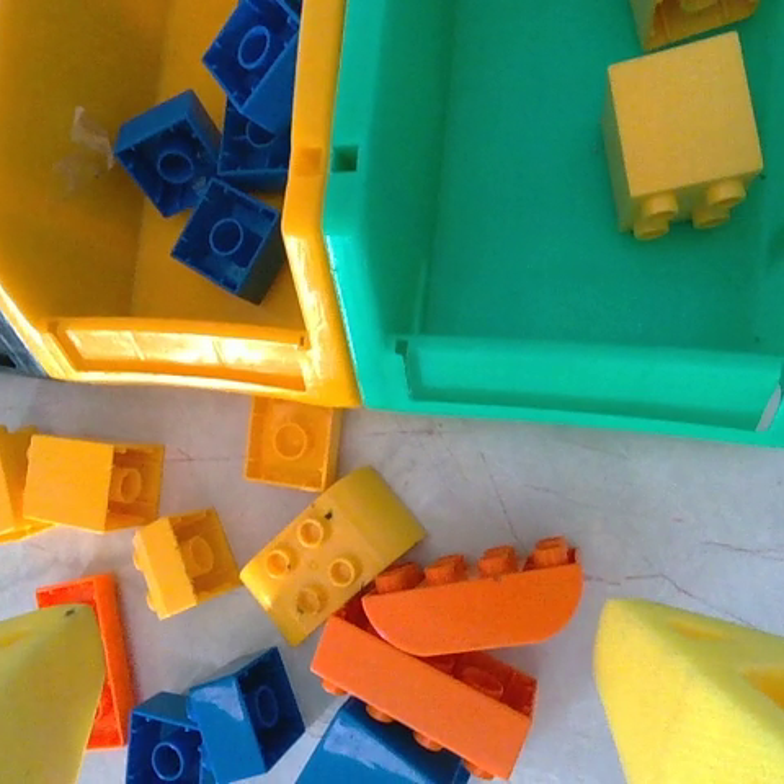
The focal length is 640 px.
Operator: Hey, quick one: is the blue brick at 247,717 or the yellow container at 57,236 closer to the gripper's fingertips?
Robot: the blue brick
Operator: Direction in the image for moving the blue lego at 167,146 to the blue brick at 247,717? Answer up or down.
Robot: down
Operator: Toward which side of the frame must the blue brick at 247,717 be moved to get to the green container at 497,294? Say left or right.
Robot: right
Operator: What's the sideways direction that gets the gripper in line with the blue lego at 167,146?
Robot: left
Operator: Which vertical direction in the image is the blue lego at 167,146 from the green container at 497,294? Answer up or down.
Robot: up
